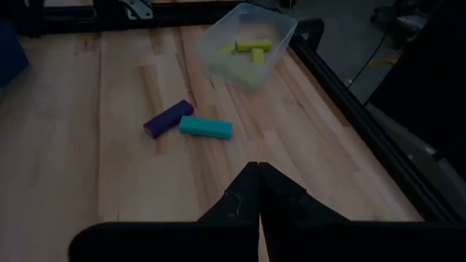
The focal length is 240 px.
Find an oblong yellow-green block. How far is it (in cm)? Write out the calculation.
Pixel: (245, 44)
Edge pixels: (236, 46), (271, 44)
Span in pixels = sqrt((271 - 236)^2 + (46 - 44)^2) = 35 px
Real span ≈ 7.6 cm
Distance from the camera = focal length * real span / span in pixels = 240 * 7.6 / 35 = 52.1 cm
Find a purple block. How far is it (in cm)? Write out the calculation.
Pixel: (167, 119)
Edge pixels: (147, 132), (191, 104)
Span in pixels = sqrt((191 - 147)^2 + (132 - 104)^2) = 52 px
Real span ≈ 7.7 cm
Distance from the camera = focal length * real span / span in pixels = 240 * 7.7 / 52 = 35.5 cm
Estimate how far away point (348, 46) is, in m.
2.181
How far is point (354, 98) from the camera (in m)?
0.413
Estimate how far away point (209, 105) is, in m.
0.387
